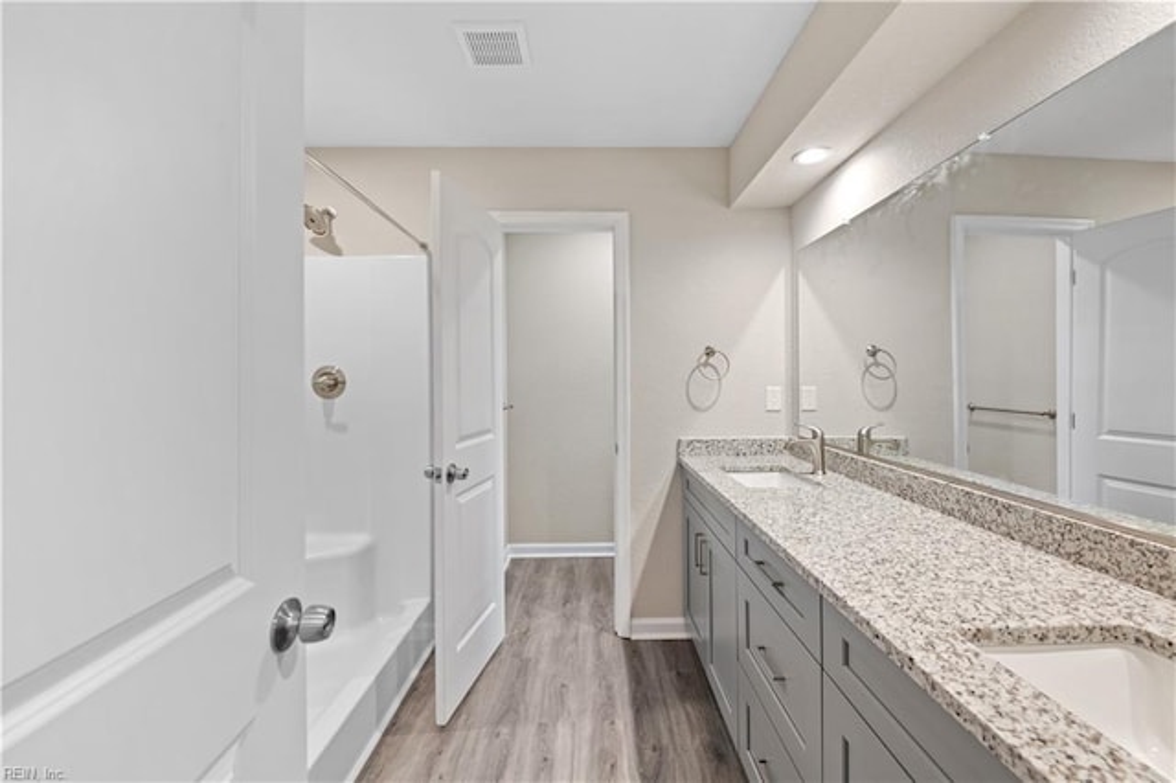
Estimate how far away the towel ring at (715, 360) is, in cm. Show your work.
Endpoints: (698, 356), (729, 371)
Actual size ≈ 17.5 cm
Size in pixels = √((729 - 698)² + (371 - 356)²) = 34 px
Focal length ≈ 540 px
Depth = focal length · actual size / size in pixels = 540 · 17.5 / 34 = 277.9 cm
